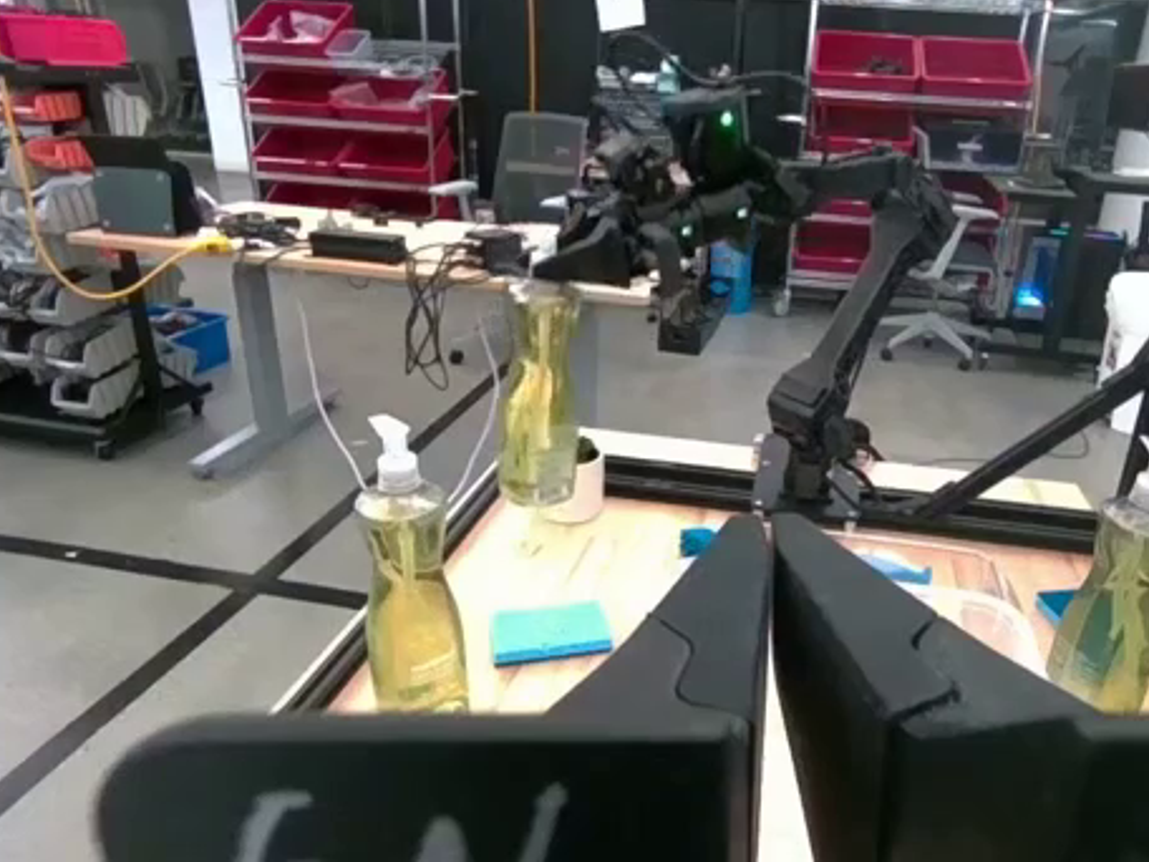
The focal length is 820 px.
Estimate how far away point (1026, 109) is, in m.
4.059
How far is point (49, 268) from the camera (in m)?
2.424
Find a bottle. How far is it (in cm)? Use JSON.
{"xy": [1107, 638], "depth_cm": 62.8}
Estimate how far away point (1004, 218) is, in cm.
392.5
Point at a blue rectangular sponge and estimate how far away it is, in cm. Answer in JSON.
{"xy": [548, 633], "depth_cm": 72.6}
